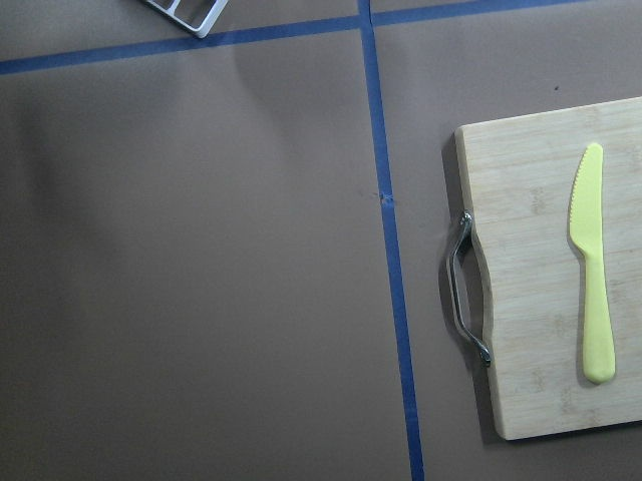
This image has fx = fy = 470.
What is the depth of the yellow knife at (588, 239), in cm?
34.5
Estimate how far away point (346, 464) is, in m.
0.36
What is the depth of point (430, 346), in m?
0.36
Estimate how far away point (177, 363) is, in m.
0.36
